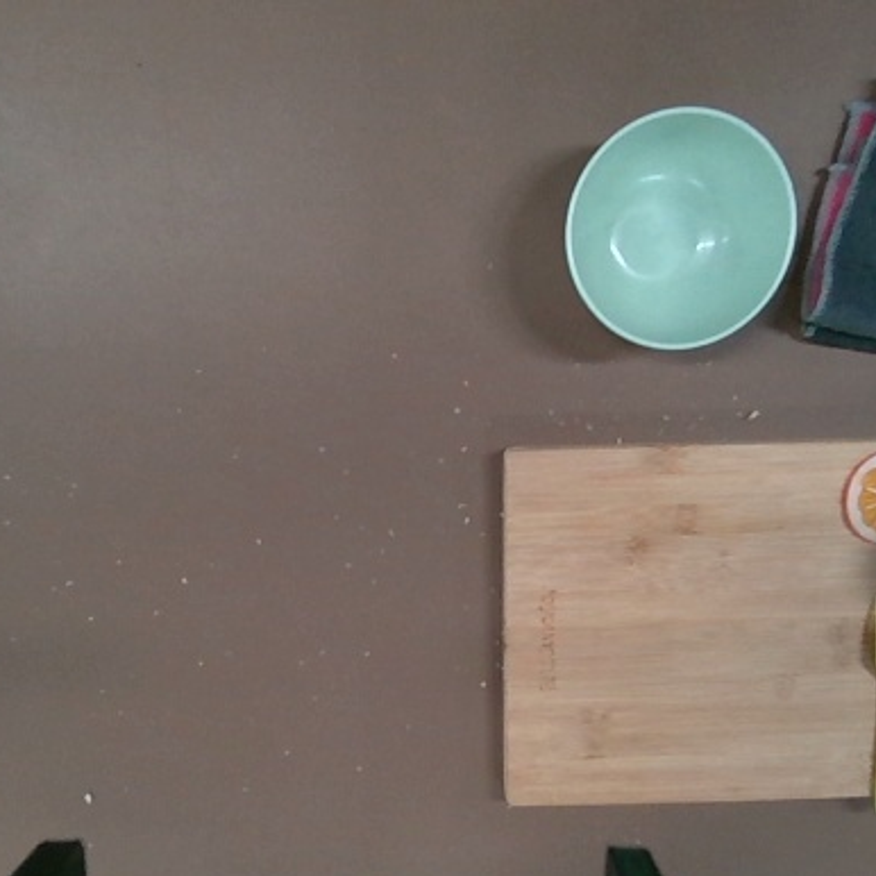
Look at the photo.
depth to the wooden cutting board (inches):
21.4
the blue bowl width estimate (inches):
4.6
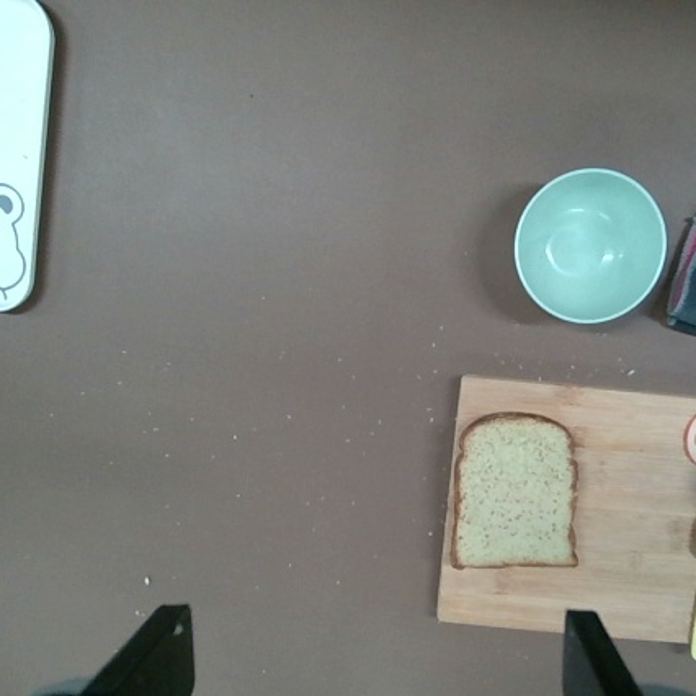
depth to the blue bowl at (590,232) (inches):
21.0
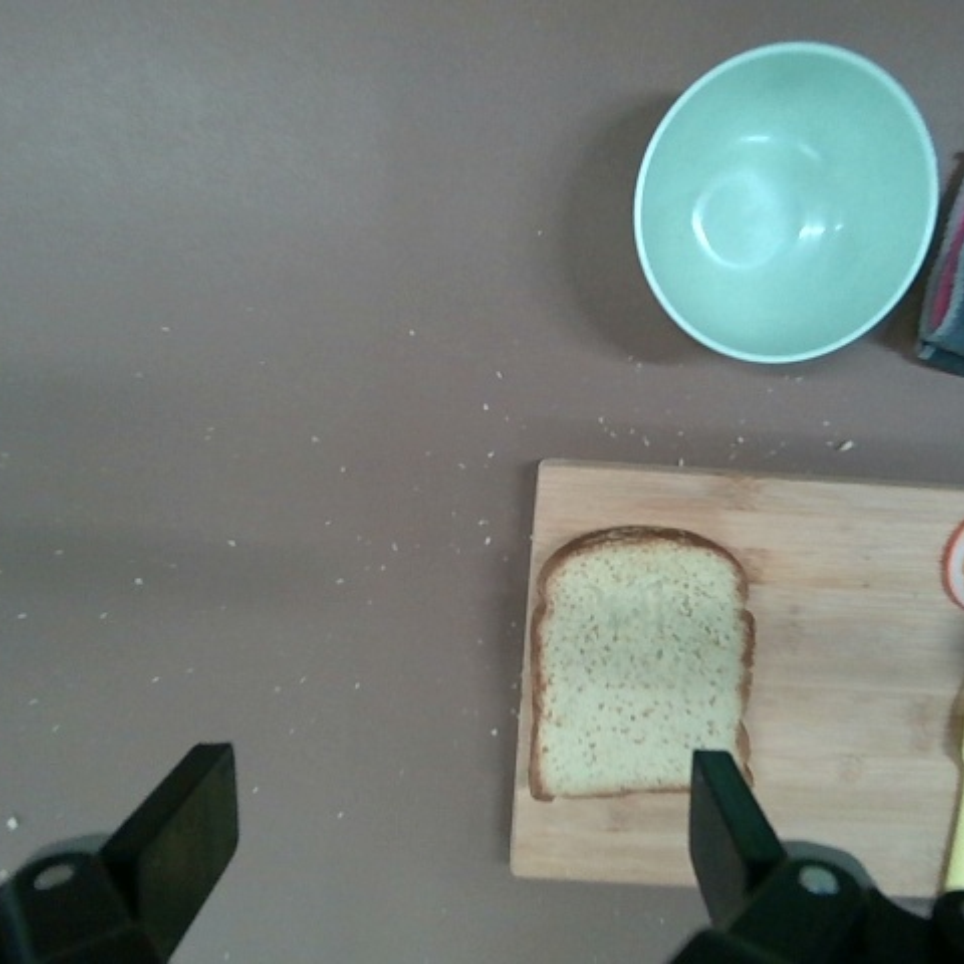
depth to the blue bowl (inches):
13.5
